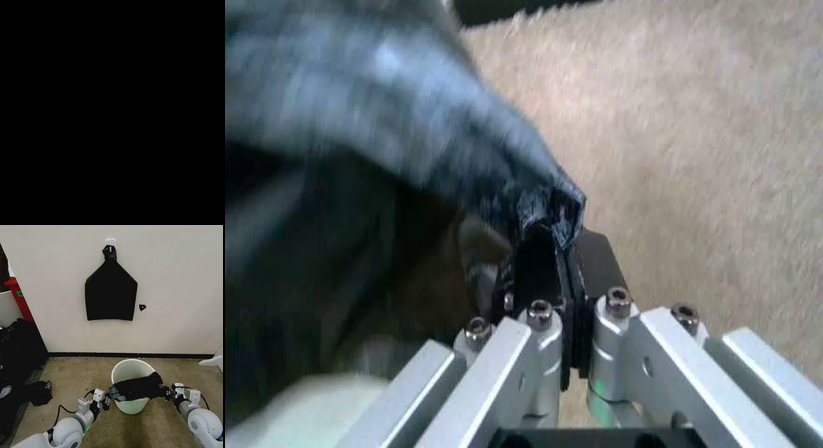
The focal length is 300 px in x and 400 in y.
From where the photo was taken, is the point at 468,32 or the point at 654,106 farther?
the point at 468,32

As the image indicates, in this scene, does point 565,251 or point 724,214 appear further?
point 724,214

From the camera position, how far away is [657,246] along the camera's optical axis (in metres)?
0.346

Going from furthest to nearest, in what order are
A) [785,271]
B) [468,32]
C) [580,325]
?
[468,32] → [785,271] → [580,325]

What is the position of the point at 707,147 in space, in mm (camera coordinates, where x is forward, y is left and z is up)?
(382, -238, 74)

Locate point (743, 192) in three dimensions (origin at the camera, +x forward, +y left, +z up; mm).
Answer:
(352, -262, 28)

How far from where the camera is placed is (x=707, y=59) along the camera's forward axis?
42.7cm

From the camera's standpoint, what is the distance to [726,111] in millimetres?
394

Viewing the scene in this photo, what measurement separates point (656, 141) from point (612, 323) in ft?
1.182

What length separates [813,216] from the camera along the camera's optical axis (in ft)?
1.075

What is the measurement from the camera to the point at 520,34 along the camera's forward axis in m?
0.506

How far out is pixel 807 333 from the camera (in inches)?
11.41

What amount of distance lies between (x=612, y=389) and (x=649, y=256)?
0.278m

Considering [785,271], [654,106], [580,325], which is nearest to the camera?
[580,325]

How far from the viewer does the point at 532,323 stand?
8.8 cm

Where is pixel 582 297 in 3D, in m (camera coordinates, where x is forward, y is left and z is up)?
(0.095, -0.020, -0.017)

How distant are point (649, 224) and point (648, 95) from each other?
15.3 cm

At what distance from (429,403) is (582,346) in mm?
51

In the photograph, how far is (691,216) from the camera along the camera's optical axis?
0.353 meters

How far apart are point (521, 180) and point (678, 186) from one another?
12.62 inches

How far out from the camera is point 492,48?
508 millimetres

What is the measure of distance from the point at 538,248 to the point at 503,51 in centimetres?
44.7
